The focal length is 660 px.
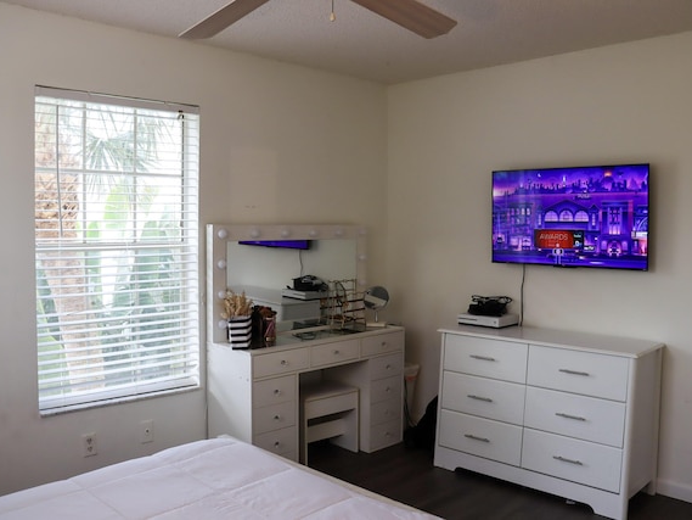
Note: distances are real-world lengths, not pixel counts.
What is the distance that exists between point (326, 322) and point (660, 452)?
216cm

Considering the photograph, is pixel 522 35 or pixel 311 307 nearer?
pixel 522 35

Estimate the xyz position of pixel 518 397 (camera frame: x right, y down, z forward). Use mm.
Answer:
(984, 783, 3718)

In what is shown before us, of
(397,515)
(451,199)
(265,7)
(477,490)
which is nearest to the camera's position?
(397,515)

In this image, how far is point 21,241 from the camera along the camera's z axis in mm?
3247

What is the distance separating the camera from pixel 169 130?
379 cm

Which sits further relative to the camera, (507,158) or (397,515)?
(507,158)

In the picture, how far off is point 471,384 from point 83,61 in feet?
9.16

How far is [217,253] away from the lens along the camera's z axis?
3.86 meters

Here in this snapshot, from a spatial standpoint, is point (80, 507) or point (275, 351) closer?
point (80, 507)

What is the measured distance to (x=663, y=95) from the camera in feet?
11.8

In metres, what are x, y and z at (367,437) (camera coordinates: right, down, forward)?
(0.14, 1.16, 4.29)

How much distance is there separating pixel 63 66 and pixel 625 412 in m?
3.34

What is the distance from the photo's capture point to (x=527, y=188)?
13.3ft

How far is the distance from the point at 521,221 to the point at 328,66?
5.32 feet

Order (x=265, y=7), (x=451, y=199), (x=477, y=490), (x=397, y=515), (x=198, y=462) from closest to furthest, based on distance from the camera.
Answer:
(x=397, y=515), (x=198, y=462), (x=265, y=7), (x=477, y=490), (x=451, y=199)

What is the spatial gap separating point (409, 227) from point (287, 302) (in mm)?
1178

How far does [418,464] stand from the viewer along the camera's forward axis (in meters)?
4.10

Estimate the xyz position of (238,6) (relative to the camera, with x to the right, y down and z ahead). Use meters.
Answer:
(-0.37, -0.88, 2.28)

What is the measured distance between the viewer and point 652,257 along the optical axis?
365 cm

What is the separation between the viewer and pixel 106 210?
357cm

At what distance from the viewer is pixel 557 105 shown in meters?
4.03

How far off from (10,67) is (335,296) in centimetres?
233
